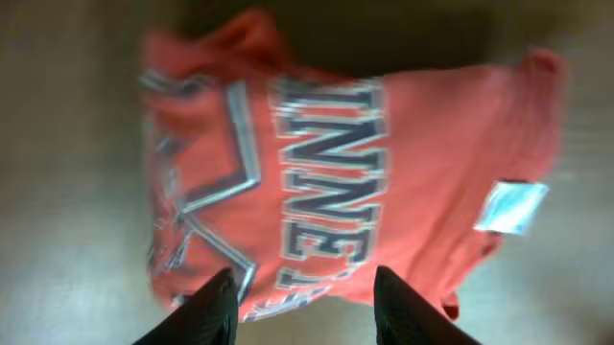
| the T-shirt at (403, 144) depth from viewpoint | 0.136 m. |
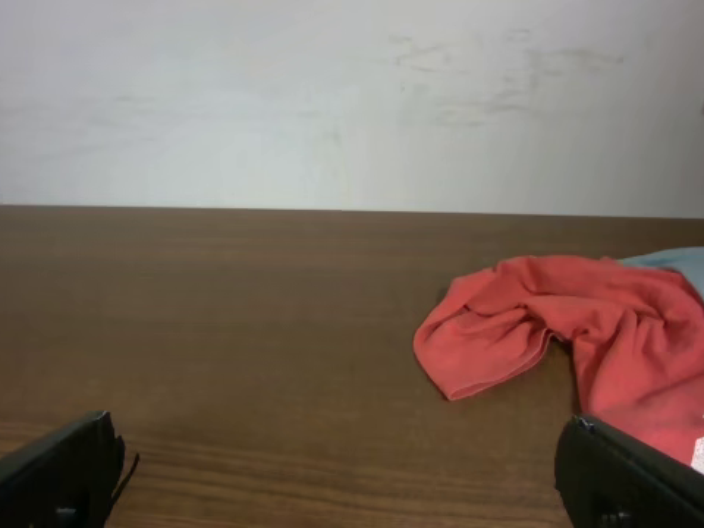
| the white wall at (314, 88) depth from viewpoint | 0.564 m. |
